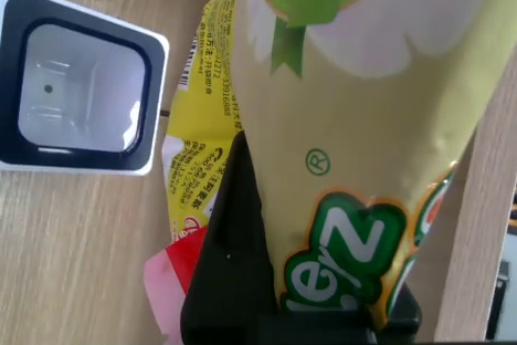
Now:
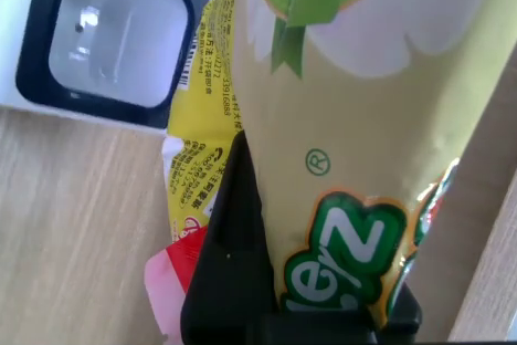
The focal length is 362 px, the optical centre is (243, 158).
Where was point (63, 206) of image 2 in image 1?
[52, 253]
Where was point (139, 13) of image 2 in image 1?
[101, 70]
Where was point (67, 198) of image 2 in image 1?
[55, 245]
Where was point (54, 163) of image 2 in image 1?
[39, 213]
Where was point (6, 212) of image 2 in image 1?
out of view
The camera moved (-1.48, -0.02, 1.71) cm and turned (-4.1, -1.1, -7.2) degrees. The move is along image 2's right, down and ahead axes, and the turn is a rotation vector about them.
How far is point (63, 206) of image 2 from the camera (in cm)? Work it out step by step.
Match in image 1: (52, 253)
Lens distortion: small
Corrected for the turn = (52, 253) rotated by (4.1, 1.1, 7.2) degrees = (55, 202)
Shift in x = 55 − 63 = -8 px, too small to triangulate
Depth ≈ 24.2 cm
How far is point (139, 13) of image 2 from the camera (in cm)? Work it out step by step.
Match in image 1: (101, 70)
Lens distortion: small
Corrected for the turn = (101, 70) rotated by (4.1, 1.1, 7.2) degrees = (120, 26)
Shift in x = 120 − 139 = -19 px
Pixels from centre = 120 − 243 = -123 px
Depth = (focal length × move right − pixels from centre × move ahead) ÷ shift = (362 × (-1.48) − (-123) × 1.71) ÷ (-19) = (-535.76 − (-210.33)) ÷ (-19) = -325.43 ÷ (-19) = 17.1 cm
